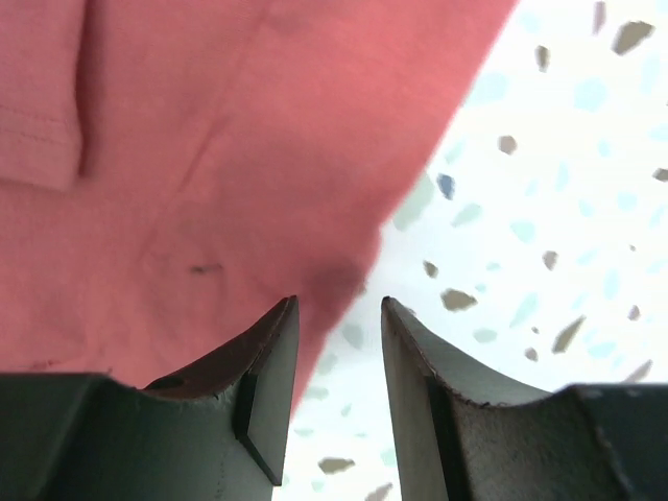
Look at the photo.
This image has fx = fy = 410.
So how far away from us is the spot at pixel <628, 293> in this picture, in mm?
Approximately 227 millimeters.
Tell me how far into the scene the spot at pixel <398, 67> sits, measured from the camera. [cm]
Its depth is about 15 centimeters.
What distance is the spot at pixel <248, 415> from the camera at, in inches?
The camera is 3 inches from the spot at pixel <248, 415>.
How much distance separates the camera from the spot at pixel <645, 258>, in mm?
The camera is 220 millimeters from the spot at pixel <645, 258>.
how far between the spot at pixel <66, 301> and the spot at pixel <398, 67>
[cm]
I'd say 15 centimeters.
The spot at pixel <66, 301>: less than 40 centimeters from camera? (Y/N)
Y.
